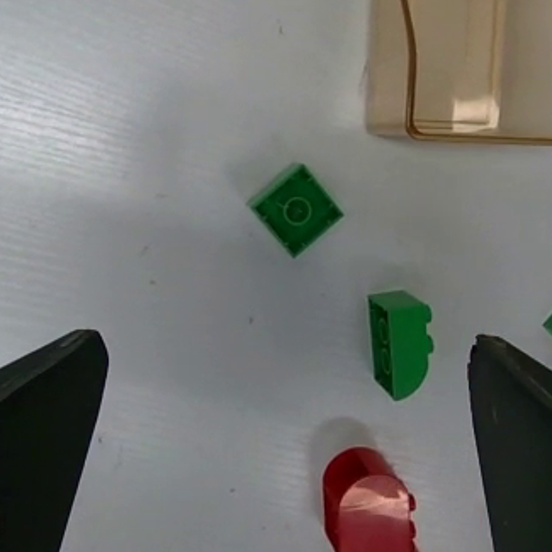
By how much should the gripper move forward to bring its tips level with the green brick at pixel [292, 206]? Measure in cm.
14.1 centimetres
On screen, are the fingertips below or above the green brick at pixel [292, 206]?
below
